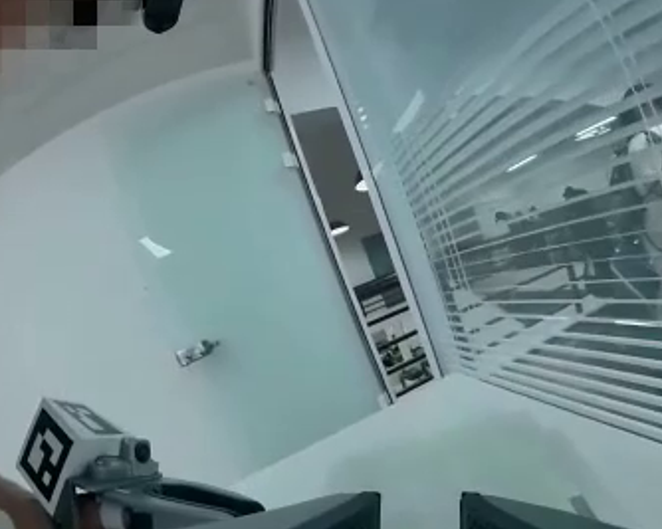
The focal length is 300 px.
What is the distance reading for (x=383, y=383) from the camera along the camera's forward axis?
4.931ft

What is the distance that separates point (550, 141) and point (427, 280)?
40.9 cm

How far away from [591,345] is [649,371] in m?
0.078

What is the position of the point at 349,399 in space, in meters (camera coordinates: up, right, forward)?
(-0.697, 0.075, 1.473)

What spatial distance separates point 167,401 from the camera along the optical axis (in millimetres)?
1390

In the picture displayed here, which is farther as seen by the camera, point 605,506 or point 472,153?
point 472,153

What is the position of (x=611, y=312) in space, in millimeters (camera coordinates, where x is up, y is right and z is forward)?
(-33, 291, 225)

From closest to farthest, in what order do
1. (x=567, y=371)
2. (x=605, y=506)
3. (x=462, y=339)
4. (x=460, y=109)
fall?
(x=605, y=506) → (x=567, y=371) → (x=460, y=109) → (x=462, y=339)

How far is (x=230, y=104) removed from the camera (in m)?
1.661

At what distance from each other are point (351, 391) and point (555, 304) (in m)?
1.343

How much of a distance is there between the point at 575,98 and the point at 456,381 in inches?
20.13

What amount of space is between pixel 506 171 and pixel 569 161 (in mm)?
96

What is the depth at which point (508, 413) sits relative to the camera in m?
0.349

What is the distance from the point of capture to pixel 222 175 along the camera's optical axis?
159.9cm

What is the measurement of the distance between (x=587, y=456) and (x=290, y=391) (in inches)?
56.00

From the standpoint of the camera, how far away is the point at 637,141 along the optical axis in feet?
0.568

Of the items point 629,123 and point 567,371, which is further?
point 567,371

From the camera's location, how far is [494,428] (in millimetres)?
325

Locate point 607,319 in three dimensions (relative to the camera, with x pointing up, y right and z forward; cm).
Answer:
(-4.3, 29.4, 23.2)

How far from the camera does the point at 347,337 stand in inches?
60.10

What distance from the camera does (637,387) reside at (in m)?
0.192

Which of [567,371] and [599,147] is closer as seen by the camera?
[599,147]

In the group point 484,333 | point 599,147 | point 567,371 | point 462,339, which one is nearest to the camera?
point 599,147
